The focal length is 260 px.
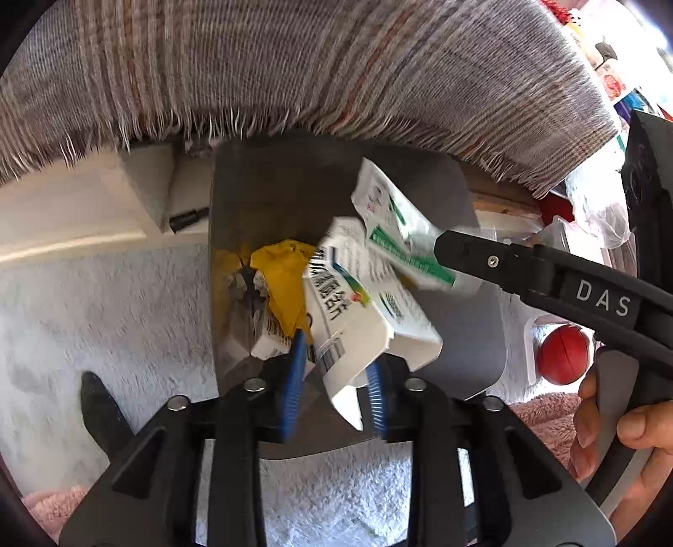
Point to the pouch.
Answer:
[400,239]

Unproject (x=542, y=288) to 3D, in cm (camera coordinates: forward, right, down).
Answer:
(6.7, 7.0, 0.6)

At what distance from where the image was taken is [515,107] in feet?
0.410

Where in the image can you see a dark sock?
(100,408)

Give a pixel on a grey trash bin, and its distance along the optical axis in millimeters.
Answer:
(483, 336), 160 millimeters

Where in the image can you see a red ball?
(561,354)

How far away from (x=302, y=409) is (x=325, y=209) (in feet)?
0.360

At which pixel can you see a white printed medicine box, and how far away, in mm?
(357,319), 100 mm

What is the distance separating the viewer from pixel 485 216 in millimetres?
476

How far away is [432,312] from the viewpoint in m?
0.154

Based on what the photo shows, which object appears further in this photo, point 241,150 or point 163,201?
point 163,201

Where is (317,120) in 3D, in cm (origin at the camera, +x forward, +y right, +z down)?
(14.4, -1.2, -9.5)

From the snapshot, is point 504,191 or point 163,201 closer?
point 163,201

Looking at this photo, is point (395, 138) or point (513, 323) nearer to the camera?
point (395, 138)

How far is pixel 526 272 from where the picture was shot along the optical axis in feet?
0.252

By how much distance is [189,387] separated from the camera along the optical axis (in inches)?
11.05

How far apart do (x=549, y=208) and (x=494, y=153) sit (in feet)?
1.755

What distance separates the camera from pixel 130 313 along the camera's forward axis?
275 millimetres

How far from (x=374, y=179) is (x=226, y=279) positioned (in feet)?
0.308

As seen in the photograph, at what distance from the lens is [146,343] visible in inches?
10.81

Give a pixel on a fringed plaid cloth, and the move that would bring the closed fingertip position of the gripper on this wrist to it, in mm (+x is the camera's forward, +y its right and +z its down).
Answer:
(336, 75), offset (-22, 0, -138)

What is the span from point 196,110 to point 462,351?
0.727 ft

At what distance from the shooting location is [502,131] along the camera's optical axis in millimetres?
155
